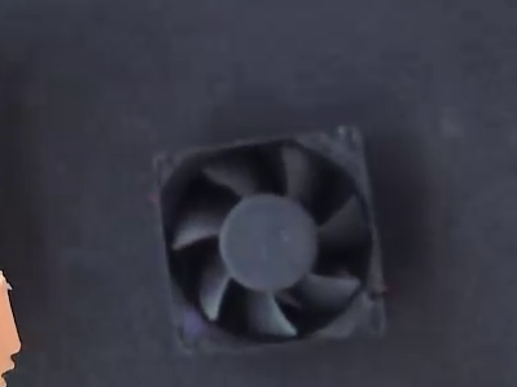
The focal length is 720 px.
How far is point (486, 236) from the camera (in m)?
0.332
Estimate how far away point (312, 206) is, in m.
0.312
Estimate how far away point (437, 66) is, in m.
0.335
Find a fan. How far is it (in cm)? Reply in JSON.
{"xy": [272, 233], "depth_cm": 31.0}
